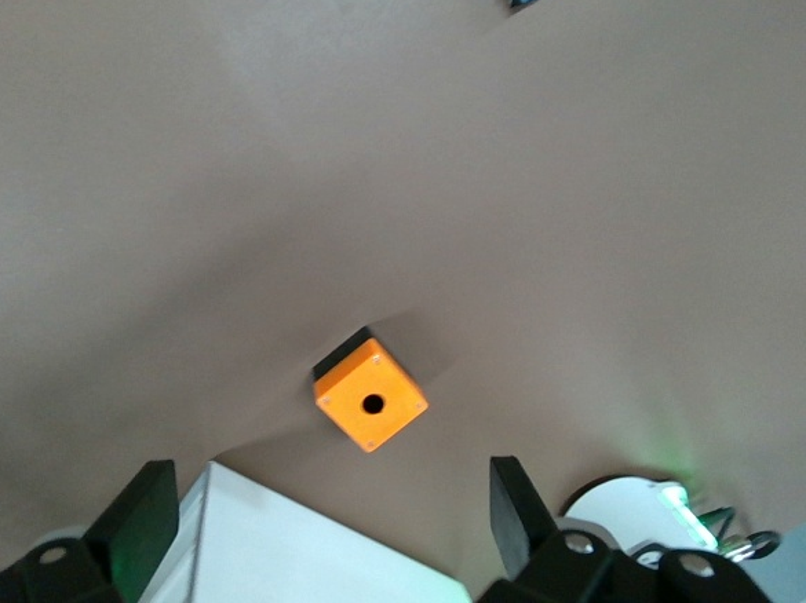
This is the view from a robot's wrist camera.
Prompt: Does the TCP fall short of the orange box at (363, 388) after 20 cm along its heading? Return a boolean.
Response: true

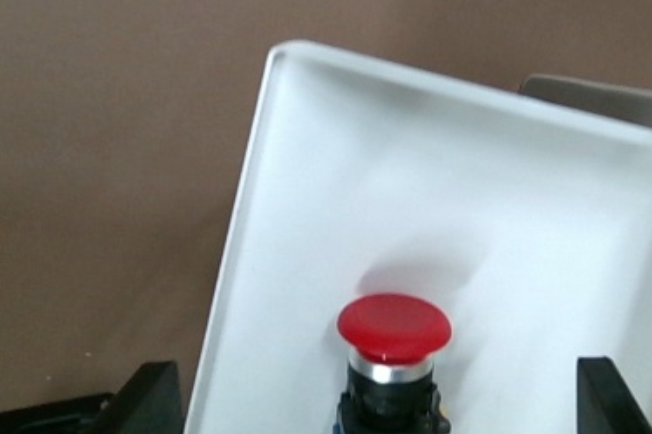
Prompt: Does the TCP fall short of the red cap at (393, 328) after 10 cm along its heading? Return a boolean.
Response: false

